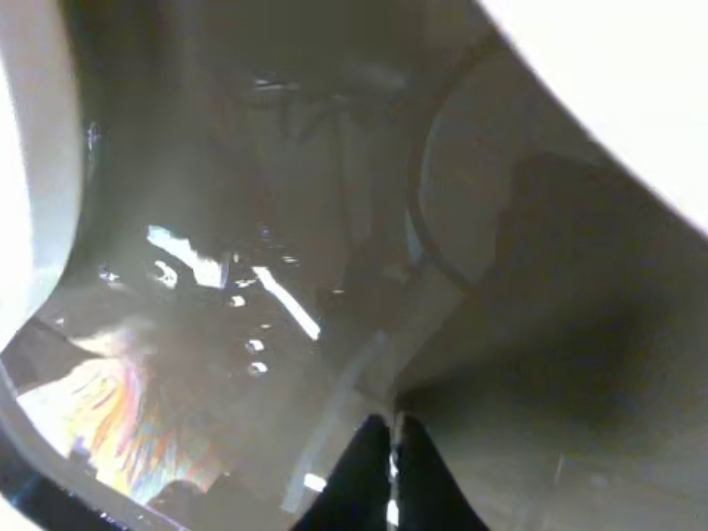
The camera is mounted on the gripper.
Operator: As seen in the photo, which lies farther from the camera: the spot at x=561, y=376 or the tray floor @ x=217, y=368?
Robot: the tray floor @ x=217, y=368
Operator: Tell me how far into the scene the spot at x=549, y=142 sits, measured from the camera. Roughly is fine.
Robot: about 66 millimetres
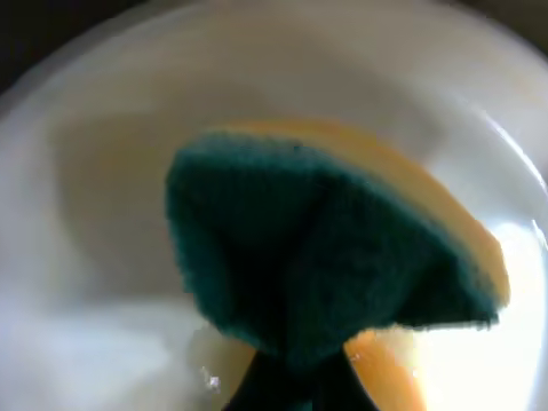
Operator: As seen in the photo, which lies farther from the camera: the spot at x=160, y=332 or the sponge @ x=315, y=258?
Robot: the spot at x=160, y=332
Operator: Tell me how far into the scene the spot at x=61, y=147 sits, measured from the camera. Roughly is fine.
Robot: about 100 millimetres
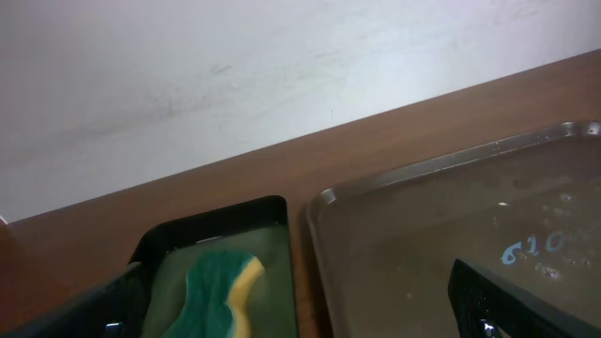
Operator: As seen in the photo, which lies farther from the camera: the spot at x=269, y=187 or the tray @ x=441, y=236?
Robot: the spot at x=269, y=187
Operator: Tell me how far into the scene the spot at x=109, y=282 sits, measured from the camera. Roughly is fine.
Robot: about 76 millimetres
